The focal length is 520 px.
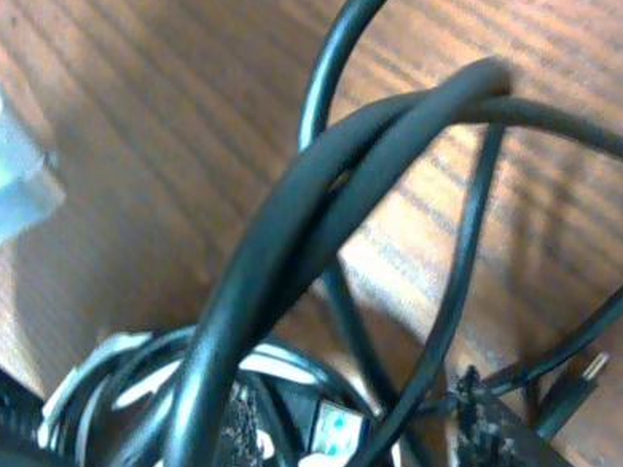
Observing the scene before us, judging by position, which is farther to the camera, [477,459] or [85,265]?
[85,265]

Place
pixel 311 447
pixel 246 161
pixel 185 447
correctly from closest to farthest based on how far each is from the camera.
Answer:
pixel 185 447 < pixel 311 447 < pixel 246 161

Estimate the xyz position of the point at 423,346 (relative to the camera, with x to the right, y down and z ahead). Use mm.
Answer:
(31, 32, 142)

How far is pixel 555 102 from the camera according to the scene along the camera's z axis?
0.447 feet

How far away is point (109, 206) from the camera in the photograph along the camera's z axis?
190mm

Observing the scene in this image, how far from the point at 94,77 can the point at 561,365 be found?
18.5cm

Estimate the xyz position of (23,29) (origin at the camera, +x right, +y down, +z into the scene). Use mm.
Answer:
(-115, -81, 216)

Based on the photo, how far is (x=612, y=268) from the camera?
127 millimetres

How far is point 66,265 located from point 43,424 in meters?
0.055

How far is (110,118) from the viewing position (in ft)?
0.635

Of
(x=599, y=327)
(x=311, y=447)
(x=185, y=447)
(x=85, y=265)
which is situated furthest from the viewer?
(x=85, y=265)

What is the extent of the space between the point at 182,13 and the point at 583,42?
131 mm

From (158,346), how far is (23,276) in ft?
0.239

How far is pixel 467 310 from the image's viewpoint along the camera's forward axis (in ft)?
0.456

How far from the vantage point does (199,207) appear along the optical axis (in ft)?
0.574

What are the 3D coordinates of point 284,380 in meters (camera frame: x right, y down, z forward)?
(-0.008, 0.043, 0.149)

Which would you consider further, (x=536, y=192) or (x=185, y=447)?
(x=536, y=192)

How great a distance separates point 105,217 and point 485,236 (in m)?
0.131

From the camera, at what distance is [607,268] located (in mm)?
127

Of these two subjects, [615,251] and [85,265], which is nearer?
[615,251]

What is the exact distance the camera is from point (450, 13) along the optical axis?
0.492ft

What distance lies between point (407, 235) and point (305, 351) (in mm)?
45

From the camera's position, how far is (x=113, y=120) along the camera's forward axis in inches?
7.60
